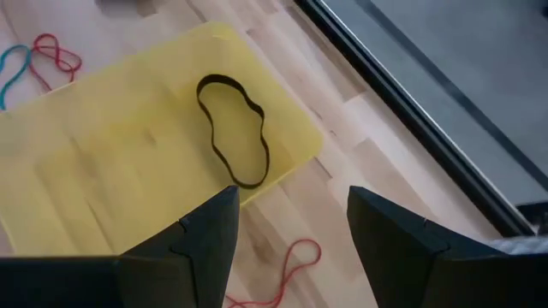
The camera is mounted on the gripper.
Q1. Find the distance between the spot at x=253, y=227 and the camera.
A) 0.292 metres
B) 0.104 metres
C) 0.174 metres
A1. A) 0.292 metres

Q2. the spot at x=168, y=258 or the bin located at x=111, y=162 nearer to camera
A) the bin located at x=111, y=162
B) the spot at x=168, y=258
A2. B) the spot at x=168, y=258

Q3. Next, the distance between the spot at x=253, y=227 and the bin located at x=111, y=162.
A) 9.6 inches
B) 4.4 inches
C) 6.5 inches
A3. C) 6.5 inches

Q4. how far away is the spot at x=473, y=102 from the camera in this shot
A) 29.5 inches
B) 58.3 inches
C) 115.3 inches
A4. B) 58.3 inches

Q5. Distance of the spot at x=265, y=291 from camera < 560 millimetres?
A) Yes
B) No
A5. A) Yes

